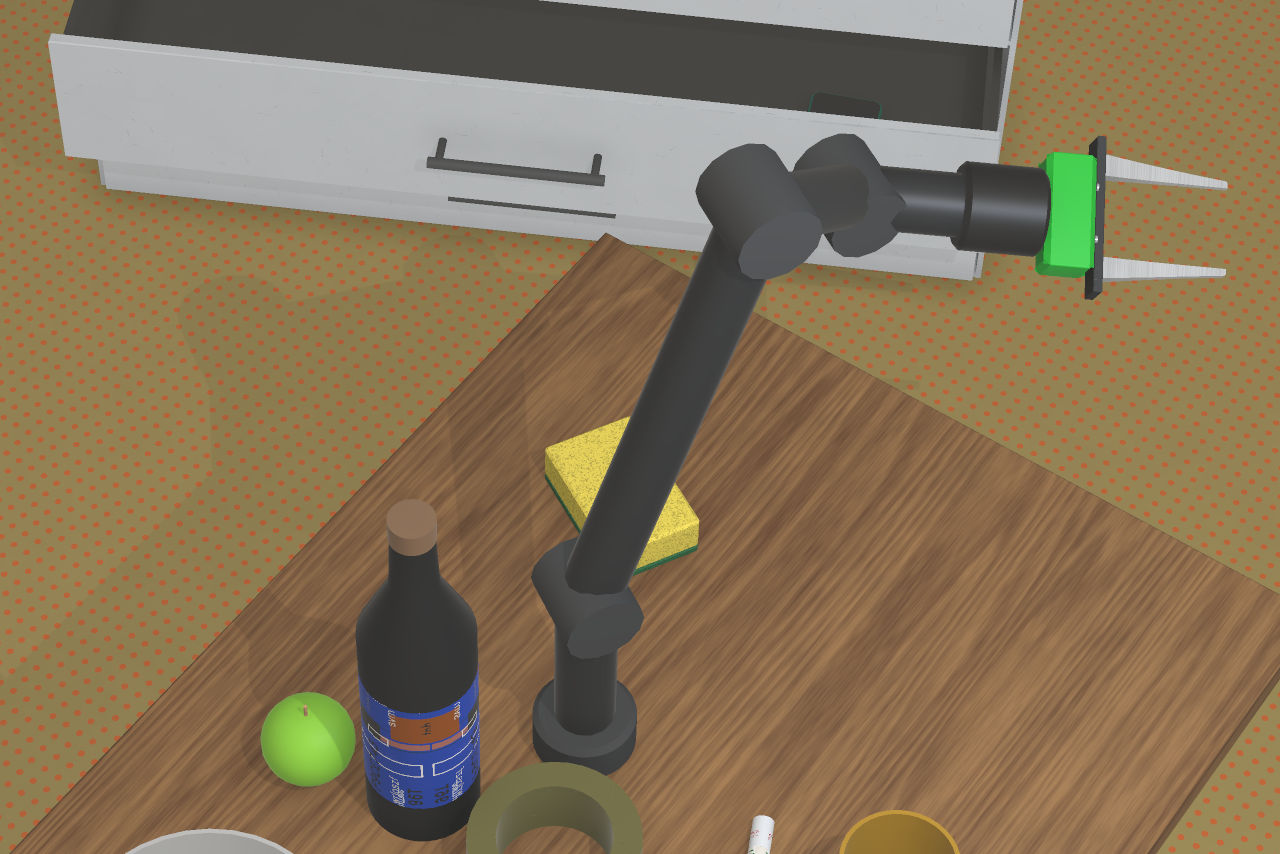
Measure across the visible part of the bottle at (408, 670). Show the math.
Actual size ≈ 7.5 cm
Edges: (358, 674), (477, 666)
Size in the image = √((477 − 358)² + (674 − 666)²) = 119 px
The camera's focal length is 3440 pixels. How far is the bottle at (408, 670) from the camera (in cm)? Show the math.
Depth = focal length × actual size ÷ size in the image = 3440 × 7.5 ÷ 119 = 216.8 cm
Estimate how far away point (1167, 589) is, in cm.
241.4
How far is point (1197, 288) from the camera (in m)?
3.484
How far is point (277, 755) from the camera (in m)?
2.259
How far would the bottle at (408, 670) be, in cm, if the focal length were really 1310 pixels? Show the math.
Depth = focal length × actual size ÷ size in the image = 1310 × 7.5 ÷ 119 = 82.6 cm
